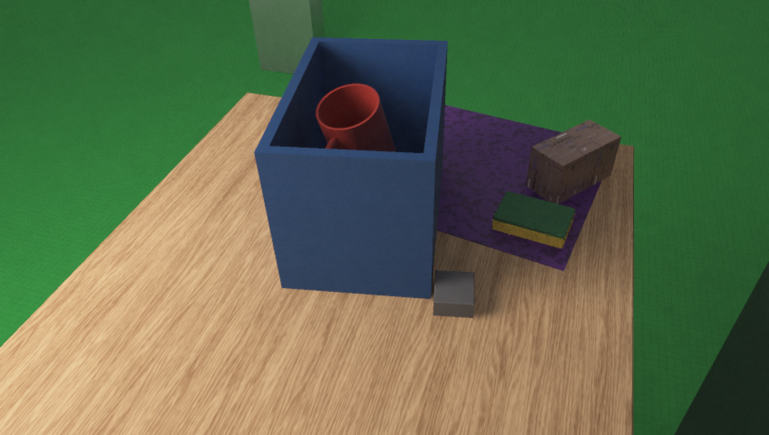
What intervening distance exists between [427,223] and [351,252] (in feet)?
0.357

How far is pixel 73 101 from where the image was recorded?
9.820 feet

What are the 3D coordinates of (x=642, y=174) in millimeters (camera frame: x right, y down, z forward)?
(1031, -172, 2407)

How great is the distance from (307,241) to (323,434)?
0.228m

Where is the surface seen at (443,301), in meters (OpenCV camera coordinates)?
(0.074, 0.104, 0.749)

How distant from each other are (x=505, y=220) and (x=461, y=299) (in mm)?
168

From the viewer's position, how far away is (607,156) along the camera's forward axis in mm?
934

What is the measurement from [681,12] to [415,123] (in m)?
3.353

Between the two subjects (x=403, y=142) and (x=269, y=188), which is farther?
(x=403, y=142)

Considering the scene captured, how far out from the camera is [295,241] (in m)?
0.748

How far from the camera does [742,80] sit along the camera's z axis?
9.721 feet

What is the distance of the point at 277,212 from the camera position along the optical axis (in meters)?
0.720

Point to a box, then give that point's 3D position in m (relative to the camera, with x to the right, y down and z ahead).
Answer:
(572, 161), at (0.276, -0.082, 0.882)

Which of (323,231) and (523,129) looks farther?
(523,129)

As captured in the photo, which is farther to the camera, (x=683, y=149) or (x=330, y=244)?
(x=683, y=149)

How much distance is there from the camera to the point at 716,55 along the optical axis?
3168 millimetres

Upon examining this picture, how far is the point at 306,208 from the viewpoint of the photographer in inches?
27.95

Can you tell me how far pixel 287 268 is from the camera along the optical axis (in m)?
0.782

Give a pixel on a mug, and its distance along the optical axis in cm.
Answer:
(352, 112), 81.6 cm
